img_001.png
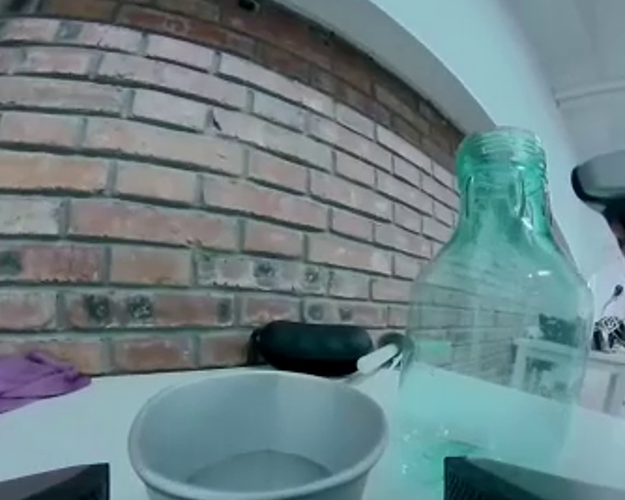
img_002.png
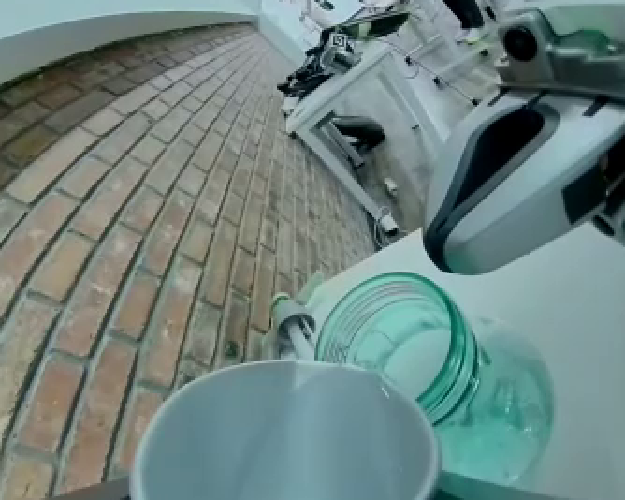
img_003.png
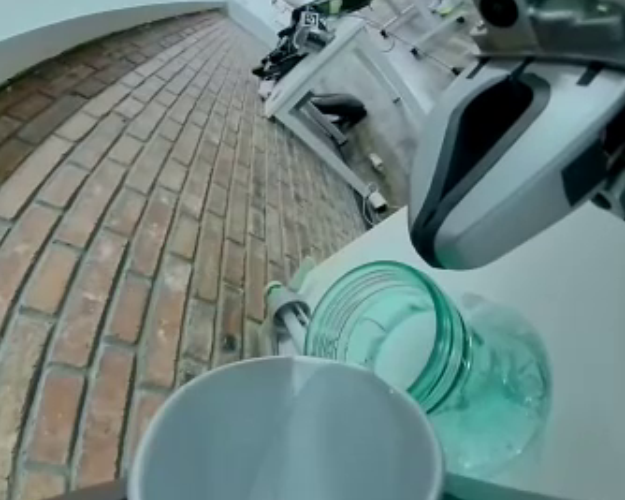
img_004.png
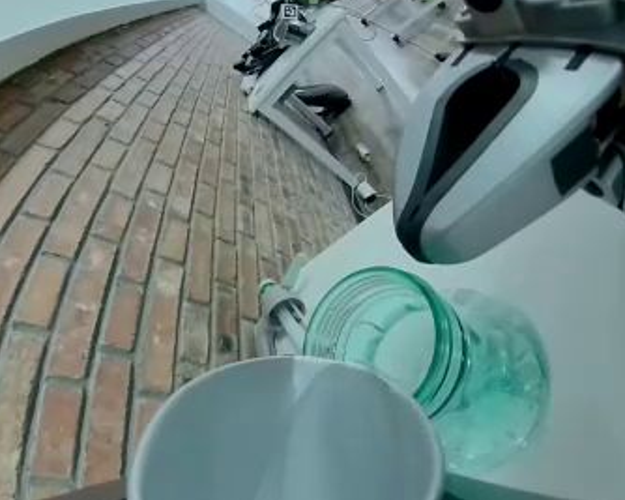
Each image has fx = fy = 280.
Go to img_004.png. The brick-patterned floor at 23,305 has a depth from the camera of 254 mm.
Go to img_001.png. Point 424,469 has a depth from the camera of 148 mm.
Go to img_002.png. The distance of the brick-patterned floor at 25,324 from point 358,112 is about 3300 mm.
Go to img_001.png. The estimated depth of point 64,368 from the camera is 251 mm.
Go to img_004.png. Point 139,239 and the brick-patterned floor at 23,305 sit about 232 mm from each other.
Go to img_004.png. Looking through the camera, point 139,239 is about 465 mm away.
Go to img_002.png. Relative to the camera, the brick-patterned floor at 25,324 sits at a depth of 233 mm.
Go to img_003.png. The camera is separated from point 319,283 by 508 mm.
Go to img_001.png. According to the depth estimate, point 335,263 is 550 mm from the camera.
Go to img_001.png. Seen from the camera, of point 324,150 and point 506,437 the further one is point 324,150.
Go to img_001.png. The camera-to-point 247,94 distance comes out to 476 mm.
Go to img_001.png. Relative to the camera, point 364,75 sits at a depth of 668 mm.
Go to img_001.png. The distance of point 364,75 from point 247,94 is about 333 mm.
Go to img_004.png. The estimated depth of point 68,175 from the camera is 428 mm.
